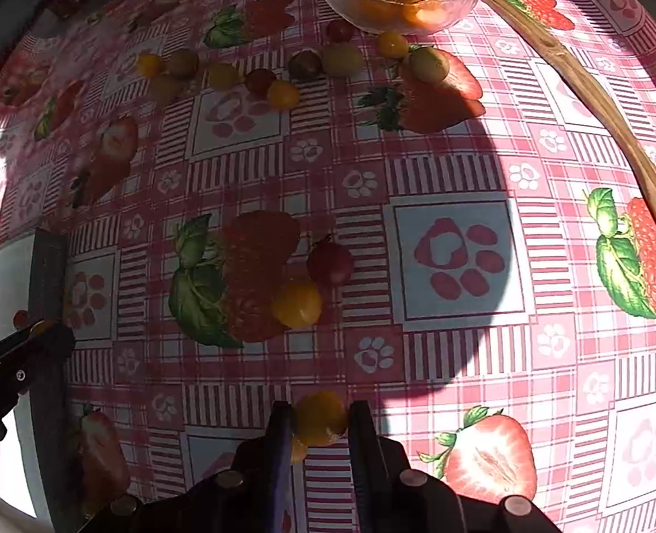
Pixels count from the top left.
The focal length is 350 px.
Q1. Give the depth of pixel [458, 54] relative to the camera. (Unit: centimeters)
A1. From the viewpoint of this photo, pixel [458, 54] is 20.8 cm away.

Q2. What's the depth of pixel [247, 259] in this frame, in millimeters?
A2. Pixel [247, 259] is at a depth of 194 mm.

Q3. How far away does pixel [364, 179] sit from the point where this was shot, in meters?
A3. The depth of pixel [364, 179] is 0.193 m.

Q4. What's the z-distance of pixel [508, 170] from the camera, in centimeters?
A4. The estimated depth of pixel [508, 170] from the camera is 17.9 cm.

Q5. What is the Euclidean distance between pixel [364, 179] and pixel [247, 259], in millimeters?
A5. From pixel [364, 179] to pixel [247, 259] it is 80 mm.

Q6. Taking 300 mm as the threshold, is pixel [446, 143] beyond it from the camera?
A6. nope

